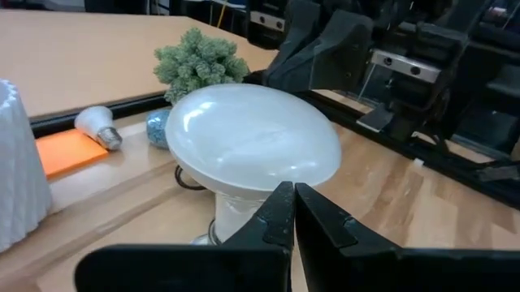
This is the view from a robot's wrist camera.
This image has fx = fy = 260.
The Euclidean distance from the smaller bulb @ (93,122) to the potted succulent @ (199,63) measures 6.5 inches.
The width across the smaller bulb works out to 2.5 inches.
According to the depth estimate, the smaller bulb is 13.7 inches from the camera.
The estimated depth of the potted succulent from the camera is 15.0 inches.
